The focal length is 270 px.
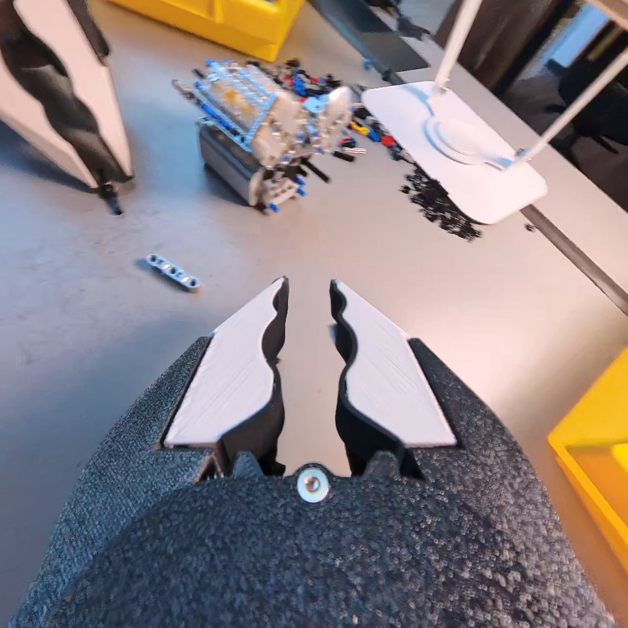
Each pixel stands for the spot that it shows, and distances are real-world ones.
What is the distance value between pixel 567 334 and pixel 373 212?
0.701 feet

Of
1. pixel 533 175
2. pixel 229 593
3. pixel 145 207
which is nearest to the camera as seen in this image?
pixel 229 593

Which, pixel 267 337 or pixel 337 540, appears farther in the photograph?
pixel 267 337

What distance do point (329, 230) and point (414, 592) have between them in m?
0.230

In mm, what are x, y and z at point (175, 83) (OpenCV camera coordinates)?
(-96, -160, 186)

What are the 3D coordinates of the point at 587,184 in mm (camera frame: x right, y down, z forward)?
(379, -180, 374)

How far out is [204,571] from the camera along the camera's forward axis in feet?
0.137

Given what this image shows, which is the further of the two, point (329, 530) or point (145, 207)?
point (145, 207)

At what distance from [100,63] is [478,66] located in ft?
9.057

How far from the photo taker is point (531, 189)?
0.330 metres

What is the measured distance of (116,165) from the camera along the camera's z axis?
19.9 centimetres

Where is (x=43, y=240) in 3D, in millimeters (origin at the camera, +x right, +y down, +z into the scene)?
(-180, -49, 179)

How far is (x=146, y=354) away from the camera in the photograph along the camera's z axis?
166mm

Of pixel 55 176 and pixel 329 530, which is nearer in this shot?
pixel 329 530

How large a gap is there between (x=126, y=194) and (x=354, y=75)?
1.081ft

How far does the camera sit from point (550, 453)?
20.1 cm

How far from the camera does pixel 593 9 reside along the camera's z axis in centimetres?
223.1

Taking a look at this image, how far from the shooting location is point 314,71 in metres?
0.333

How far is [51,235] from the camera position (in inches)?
7.13

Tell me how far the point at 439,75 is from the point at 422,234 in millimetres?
226

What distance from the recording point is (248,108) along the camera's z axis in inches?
7.11

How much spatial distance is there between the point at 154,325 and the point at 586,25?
4088mm

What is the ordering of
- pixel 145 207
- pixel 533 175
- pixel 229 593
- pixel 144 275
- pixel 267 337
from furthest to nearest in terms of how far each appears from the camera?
pixel 533 175 > pixel 145 207 > pixel 144 275 > pixel 267 337 > pixel 229 593
